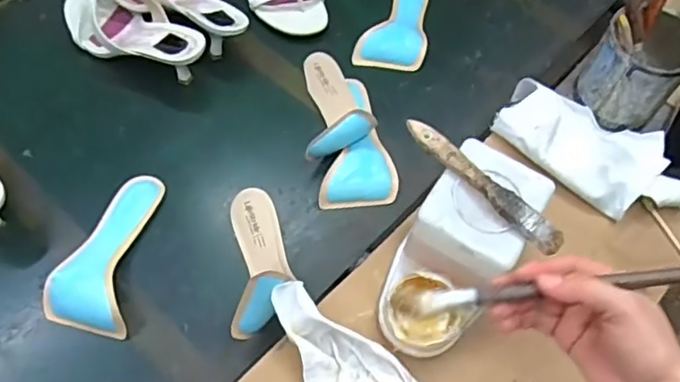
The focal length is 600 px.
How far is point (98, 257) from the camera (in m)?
0.63
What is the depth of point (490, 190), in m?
0.54
